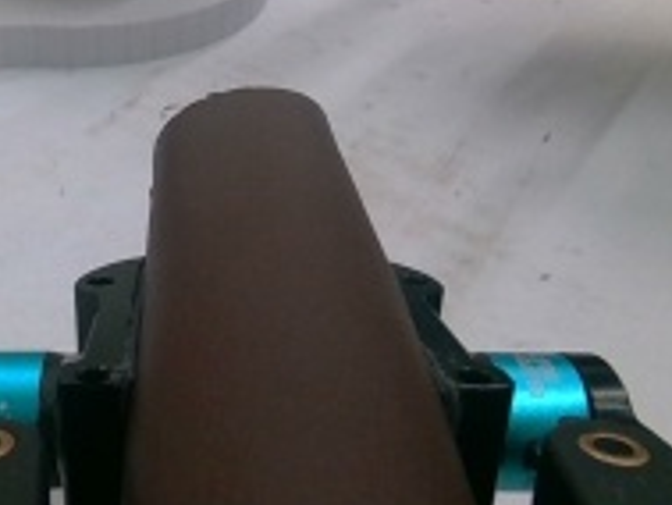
### Looking at this photo, what's the depth of the surface at column 346, row 37 (inches)? Reply in plain English.
Estimated at 12.4 inches.

### Along the viewing direction, how far away is the surface at column 144, row 464 (inches)? Reply in plain English.
2.9 inches, roughly.

### I wonder if the surface at column 186, row 90 is further away from the camera than the surface at column 481, row 464. Reply YES or NO.
YES.

### How far back from the lens is the surface at column 325, row 282 (inches)? Reply in plain English.
Roughly 3.6 inches from the viewpoint.

